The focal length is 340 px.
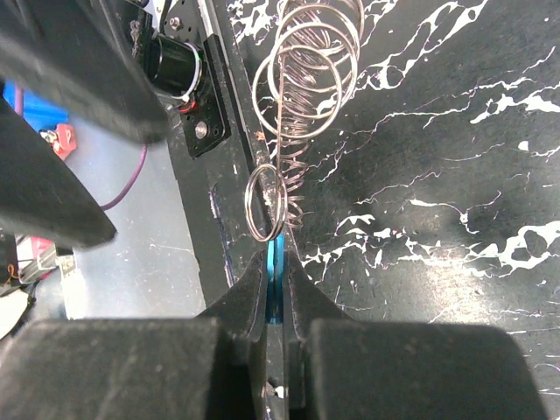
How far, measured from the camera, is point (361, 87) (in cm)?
28.5

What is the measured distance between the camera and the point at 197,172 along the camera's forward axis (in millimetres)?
424

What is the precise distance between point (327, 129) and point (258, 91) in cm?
10.0

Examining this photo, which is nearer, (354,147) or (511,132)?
(511,132)

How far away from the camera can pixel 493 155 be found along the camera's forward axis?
22.7cm

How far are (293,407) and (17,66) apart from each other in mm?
89

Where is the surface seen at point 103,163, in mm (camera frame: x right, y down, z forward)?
(-302, -86, 583)

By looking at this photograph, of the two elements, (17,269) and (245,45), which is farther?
(17,269)

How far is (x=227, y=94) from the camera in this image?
0.383m

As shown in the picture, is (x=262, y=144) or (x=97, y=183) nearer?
(x=262, y=144)

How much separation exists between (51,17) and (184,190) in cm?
36.4

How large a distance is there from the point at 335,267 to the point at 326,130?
12.2 centimetres

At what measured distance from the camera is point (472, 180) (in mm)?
236

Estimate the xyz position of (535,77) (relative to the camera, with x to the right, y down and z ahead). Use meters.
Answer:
(0.159, -0.085, 0.212)

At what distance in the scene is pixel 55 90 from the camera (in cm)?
7.6

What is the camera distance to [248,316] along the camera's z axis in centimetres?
7.8

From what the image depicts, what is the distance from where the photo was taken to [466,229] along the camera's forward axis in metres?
0.239
